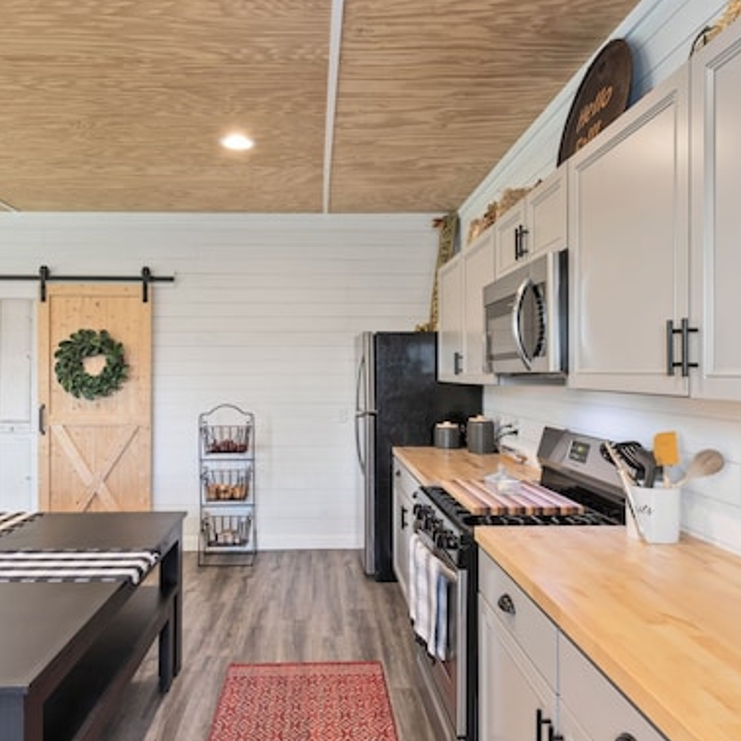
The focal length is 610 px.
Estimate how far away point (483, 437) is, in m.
3.77
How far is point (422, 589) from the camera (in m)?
2.32
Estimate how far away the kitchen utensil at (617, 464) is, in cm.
195.2
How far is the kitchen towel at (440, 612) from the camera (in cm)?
209.4
